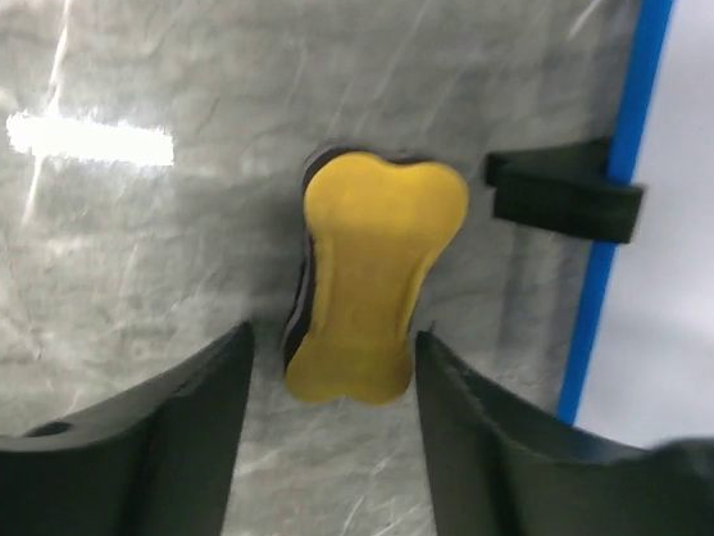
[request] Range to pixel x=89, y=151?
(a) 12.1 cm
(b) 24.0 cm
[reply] (a) 12.1 cm
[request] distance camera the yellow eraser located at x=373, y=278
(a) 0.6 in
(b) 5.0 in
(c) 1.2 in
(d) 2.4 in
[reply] (b) 5.0 in
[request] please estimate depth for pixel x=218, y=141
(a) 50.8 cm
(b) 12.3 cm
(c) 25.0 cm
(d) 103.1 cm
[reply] (b) 12.3 cm
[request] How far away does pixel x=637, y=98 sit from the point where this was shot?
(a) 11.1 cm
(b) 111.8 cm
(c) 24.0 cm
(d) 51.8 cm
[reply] (a) 11.1 cm
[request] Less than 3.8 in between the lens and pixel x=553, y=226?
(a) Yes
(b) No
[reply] (b) No
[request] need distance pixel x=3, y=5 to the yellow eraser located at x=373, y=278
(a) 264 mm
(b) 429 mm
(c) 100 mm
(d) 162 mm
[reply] (c) 100 mm
